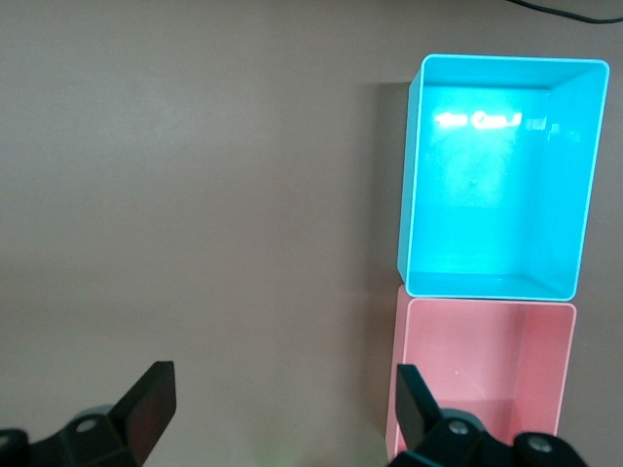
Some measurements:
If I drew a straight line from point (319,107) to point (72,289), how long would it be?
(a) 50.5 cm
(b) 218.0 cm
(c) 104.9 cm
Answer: a
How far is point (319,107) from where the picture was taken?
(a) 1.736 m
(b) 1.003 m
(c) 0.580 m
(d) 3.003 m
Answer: c
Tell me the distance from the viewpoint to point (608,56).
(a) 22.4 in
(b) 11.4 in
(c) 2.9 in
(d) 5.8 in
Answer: a
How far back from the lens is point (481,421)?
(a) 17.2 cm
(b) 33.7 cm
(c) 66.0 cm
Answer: c
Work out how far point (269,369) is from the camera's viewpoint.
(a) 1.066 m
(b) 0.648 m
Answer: b
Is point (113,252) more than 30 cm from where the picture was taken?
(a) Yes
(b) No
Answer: a
